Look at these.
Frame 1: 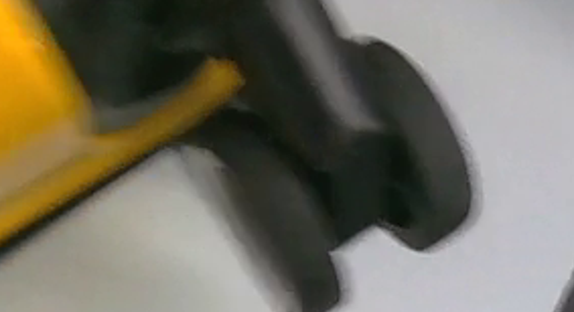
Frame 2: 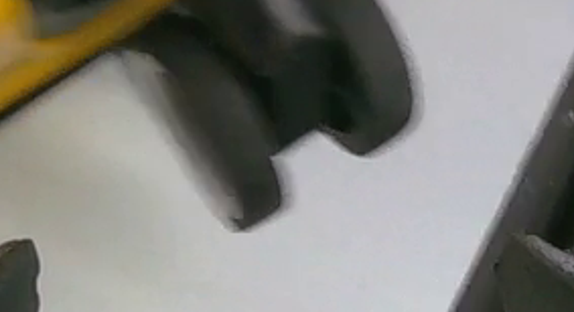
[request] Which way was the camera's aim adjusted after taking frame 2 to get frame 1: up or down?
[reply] up
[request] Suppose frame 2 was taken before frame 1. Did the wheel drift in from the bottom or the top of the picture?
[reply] the top
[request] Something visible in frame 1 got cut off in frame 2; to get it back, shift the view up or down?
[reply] up
